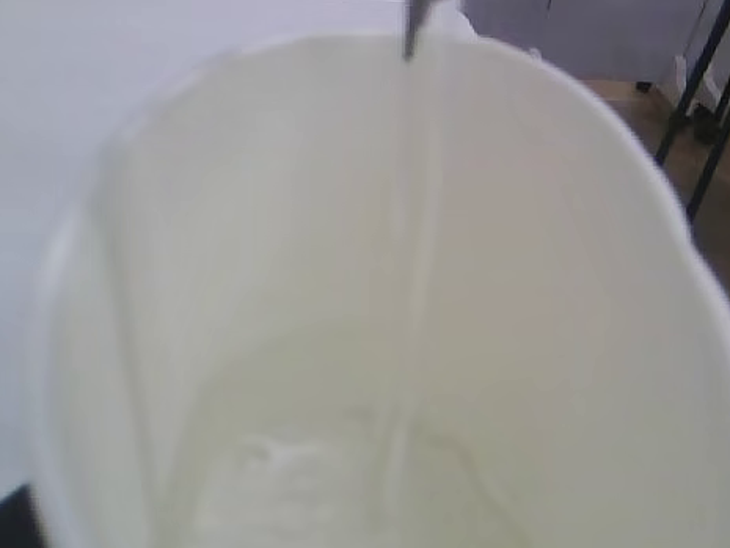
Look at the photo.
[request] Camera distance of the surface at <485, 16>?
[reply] The distance between the lens and the surface at <485, 16> is 175.2 cm.
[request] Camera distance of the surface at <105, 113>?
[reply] The distance between the lens and the surface at <105, 113> is 36.6 cm.
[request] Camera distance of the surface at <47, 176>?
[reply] The distance between the lens and the surface at <47, 176> is 32.1 cm.
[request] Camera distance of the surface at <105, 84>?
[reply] The distance between the lens and the surface at <105, 84> is 38.9 cm.
